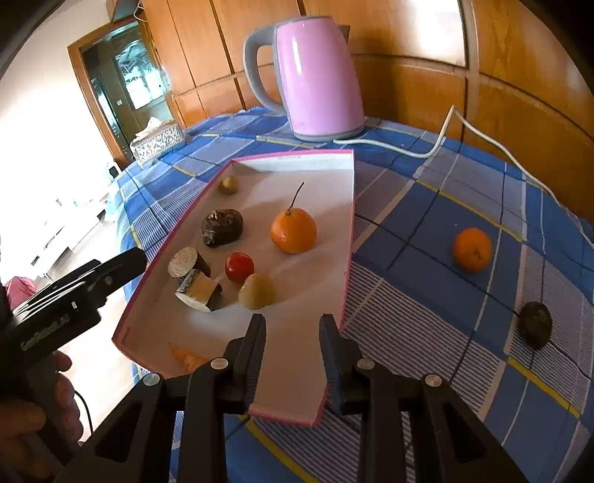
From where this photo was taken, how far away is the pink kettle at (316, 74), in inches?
Estimated at 10.9 in.
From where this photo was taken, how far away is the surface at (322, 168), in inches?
Estimated at 11.6 in.
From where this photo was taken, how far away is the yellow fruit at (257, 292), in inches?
Estimated at 6.5 in.
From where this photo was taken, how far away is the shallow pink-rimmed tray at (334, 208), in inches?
Estimated at 9.4 in.
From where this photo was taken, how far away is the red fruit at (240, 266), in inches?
Estimated at 7.3 in.
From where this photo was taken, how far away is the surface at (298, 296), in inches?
Estimated at 7.1 in.
